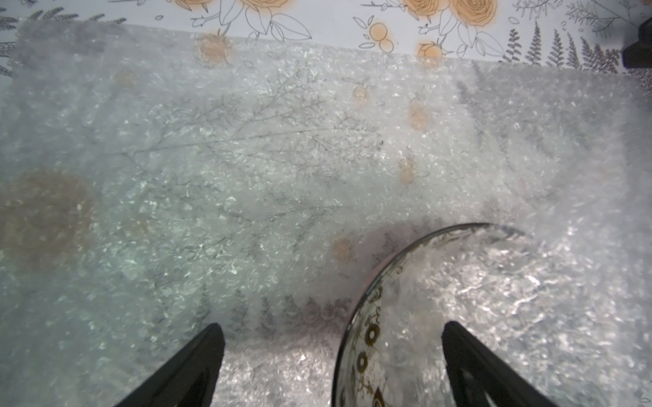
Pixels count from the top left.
* **3D distance between the spot at pixel (453,330) and the bubble wrap @ (247,158):** 125 mm
* **the bubble wrap @ (247,158) camera depth:** 134 mm
* **the spot at pixel (354,38) distance to camera:** 148 mm
* **lens-to-spot at pixel (453,330) distance:** 84 mm
* **viewer distance to the spot at pixel (445,220):** 152 mm
* **the spot at pixel (302,102) depth estimate:** 141 mm
